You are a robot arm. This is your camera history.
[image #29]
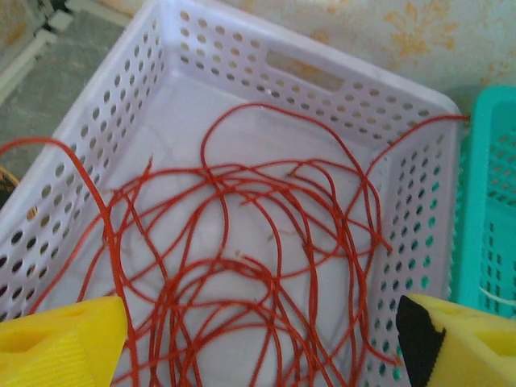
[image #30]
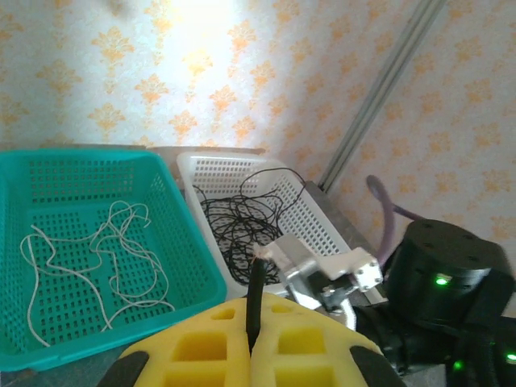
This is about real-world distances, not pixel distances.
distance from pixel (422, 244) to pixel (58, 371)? About 43.0 cm.
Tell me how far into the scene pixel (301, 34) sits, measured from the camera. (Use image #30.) About 62.3 cm.
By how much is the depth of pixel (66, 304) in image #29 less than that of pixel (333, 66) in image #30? 49.4 cm.
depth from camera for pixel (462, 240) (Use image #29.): About 18.5 cm.
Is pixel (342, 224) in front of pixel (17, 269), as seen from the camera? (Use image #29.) No.
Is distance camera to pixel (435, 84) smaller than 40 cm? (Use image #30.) No.
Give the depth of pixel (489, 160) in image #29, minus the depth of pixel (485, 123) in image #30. -36.2 cm.
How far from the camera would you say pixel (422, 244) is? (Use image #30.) About 21.4 cm.
